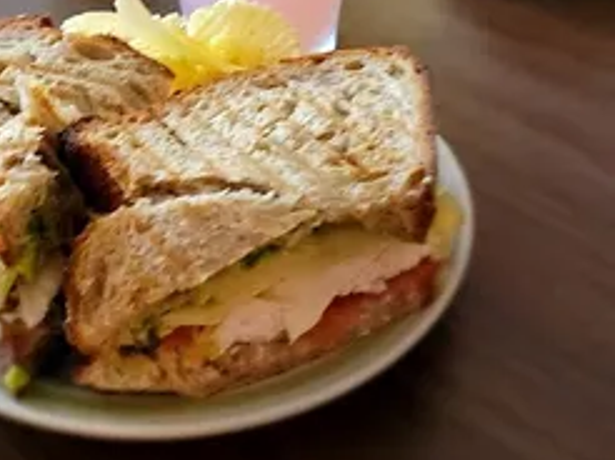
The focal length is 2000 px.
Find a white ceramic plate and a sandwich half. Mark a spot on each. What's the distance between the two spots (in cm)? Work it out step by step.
White ceramic plate: pixel (173, 411), depth: about 55.2 cm
Sandwich half: pixel (256, 223), depth: about 55.5 cm
Offset in the image plane: about 5.7 cm
Depth offset = 55.5 - 55.2 = 0.3 cm
Distance = sqrt(offset in the image plane^2 + depth offset^2) = sqrt(5.7^2 + 0.3^2) = 5.7 cm
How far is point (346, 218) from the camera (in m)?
0.565
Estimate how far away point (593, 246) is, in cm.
63.8
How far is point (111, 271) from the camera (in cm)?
55.2
